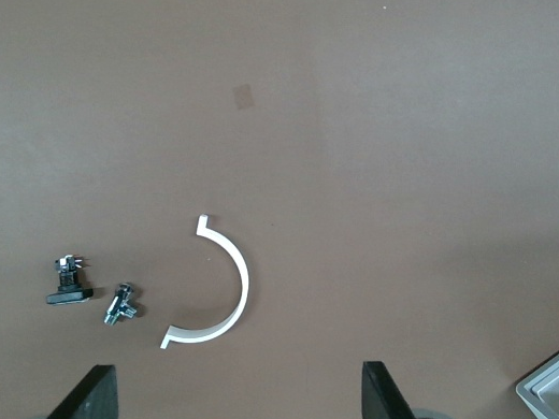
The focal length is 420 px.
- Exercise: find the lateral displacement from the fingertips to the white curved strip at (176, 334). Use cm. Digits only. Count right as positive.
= -11.8
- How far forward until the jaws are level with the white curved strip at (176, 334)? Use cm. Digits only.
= 40.9
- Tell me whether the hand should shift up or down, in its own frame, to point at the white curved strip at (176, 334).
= down
